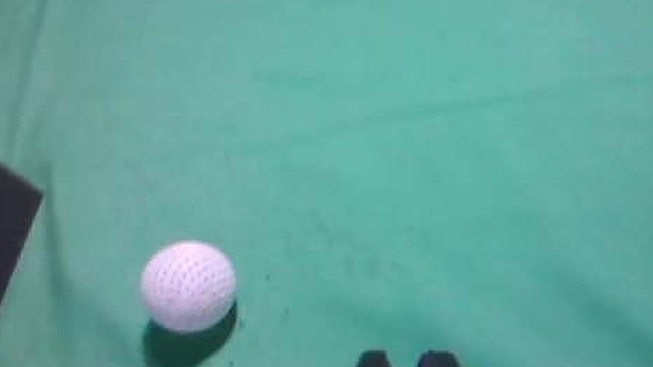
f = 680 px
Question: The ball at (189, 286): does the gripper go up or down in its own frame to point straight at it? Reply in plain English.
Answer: You'd move down.

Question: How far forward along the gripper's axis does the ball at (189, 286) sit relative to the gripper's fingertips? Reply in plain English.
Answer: Around 148 millimetres to go.

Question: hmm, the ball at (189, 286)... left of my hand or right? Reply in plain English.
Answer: Left.

